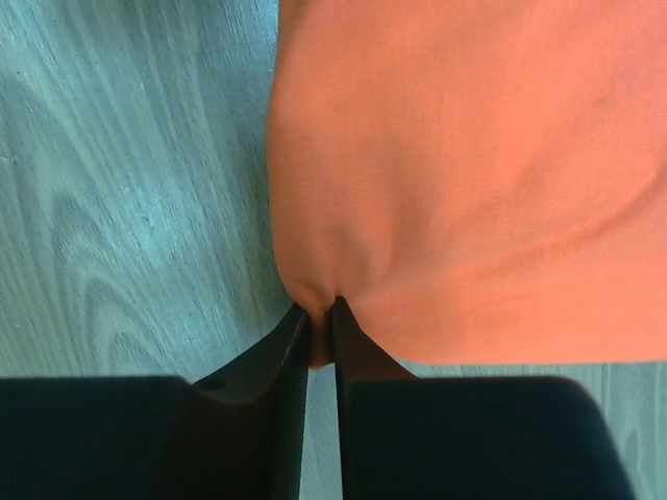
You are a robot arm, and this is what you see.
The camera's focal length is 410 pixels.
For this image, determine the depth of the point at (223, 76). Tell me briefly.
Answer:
12.5 cm from the camera.
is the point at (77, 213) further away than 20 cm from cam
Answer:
Nope
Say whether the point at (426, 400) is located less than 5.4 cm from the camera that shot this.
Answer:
Yep
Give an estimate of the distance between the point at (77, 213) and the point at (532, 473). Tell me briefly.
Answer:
~14.3 cm
